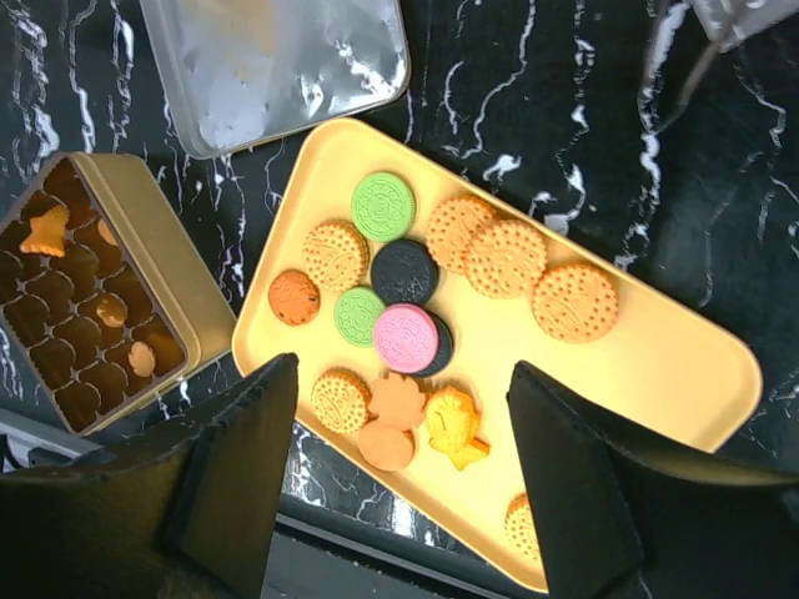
[request] I'm about to grab the orange cookie at column 576, row 300. How wide is it? Round it. Tell me briefly.
[reply] Looks like 5 centimeters.
[request] Quick check: how far is the yellow tray at column 667, row 368 from the orange cookie at column 576, row 300? Round it. Tell me briefly.
[reply] Looks like 7 centimeters.
[request] Distance of the lid at column 254, row 71 from the lens? Round it. Tell me briefly.
[reply] That's 33 centimeters.
[request] What's the camera's distance to the orange cookie at column 576, row 300? Round it. Tell me briefly.
[reply] Maybe 28 centimeters.
